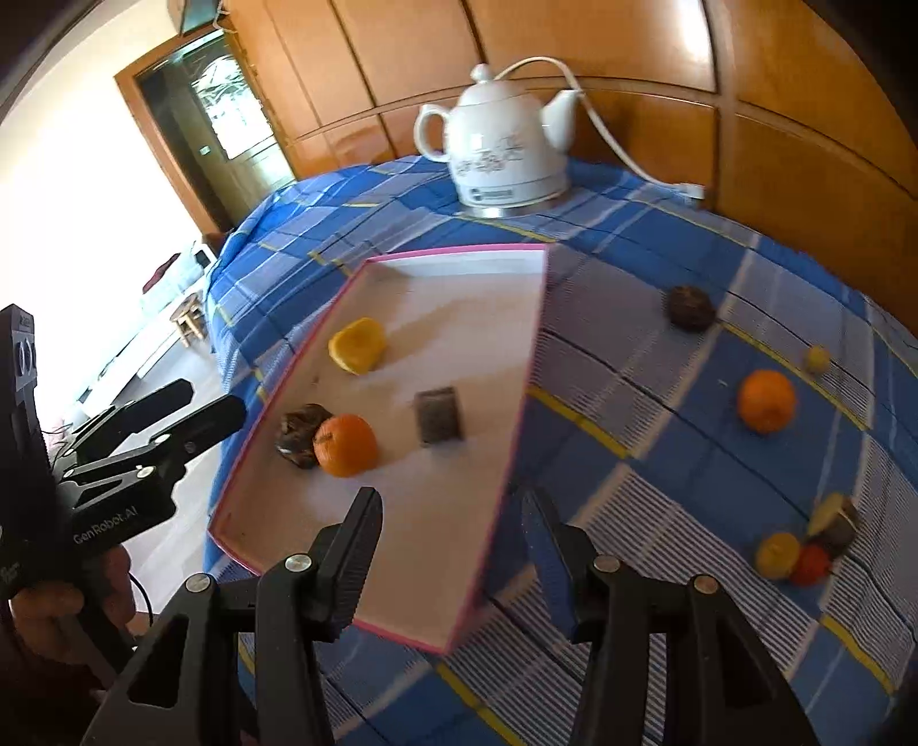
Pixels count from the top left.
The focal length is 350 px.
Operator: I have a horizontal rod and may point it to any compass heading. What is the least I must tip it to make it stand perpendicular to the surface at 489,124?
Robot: 31°.
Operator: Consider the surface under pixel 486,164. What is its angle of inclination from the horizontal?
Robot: 85°.
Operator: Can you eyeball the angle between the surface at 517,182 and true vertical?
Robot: 3°.
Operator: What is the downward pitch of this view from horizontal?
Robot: 48°.
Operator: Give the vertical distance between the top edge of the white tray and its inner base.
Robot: 2.5cm.
